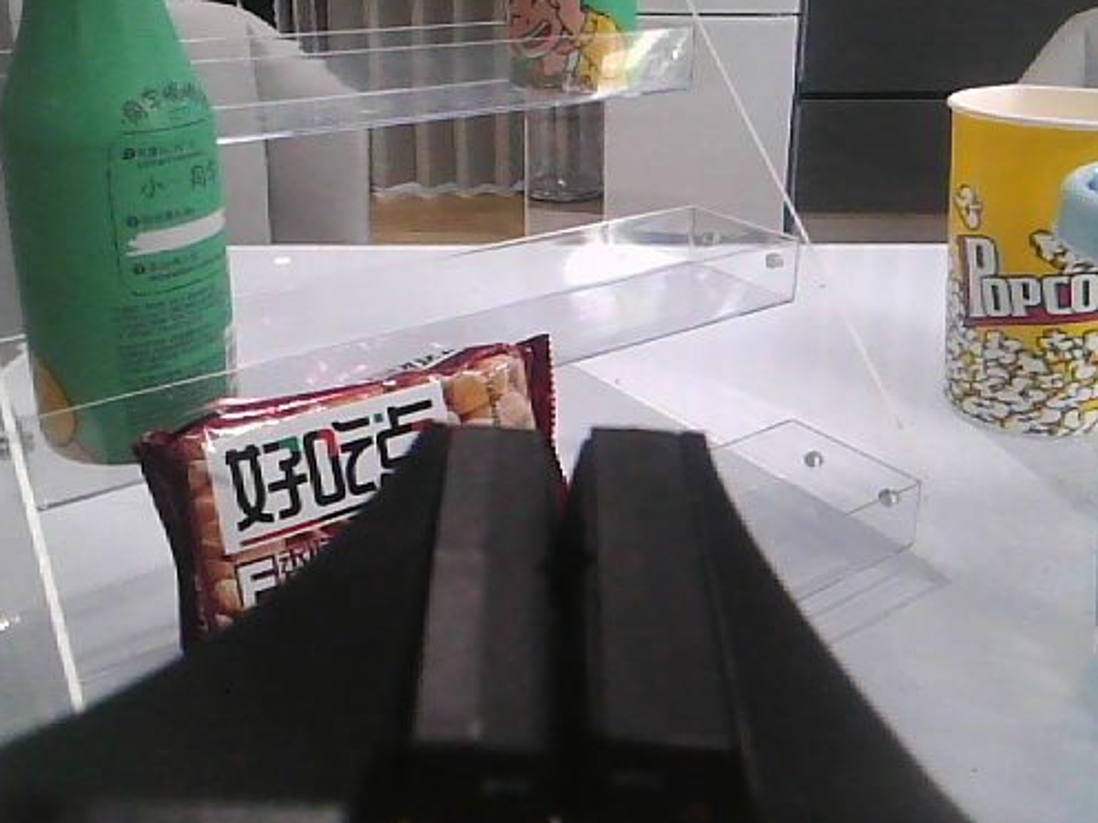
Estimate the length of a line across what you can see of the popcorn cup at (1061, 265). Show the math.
True size ≈ 19.6 cm
Endpoints: (1050, 435), (1073, 89)
Size in pixels = √((1073 − 1050)² + (435 − 89)²) = 347 px
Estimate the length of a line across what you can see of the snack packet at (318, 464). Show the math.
True size ≈ 14.1 cm
Endpoints: (169, 539), (547, 350)
Size in pixels = √((547 − 169)² + (539 − 350)²) = 423 px
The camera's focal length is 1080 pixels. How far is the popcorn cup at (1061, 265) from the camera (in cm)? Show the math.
Depth = focal length × true size ÷ size in pixels = 1080 × 19.6 ÷ 347 = 61.0 cm
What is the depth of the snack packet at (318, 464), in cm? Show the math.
Depth = focal length × true size ÷ size in pixels = 1080 × 14.1 ÷ 423 = 36.0 cm
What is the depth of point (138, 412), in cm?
34.5
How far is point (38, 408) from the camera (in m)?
0.362
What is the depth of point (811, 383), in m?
0.675
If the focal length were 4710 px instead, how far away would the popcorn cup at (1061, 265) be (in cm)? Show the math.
Depth = focal length × true size ÷ size in pixels = 4710 × 19.6 ÷ 347 = 266.0 cm
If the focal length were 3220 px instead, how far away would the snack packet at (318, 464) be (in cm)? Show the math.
Depth = focal length × true size ÷ size in pixels = 3220 × 14.1 ÷ 423 = 107.3 cm
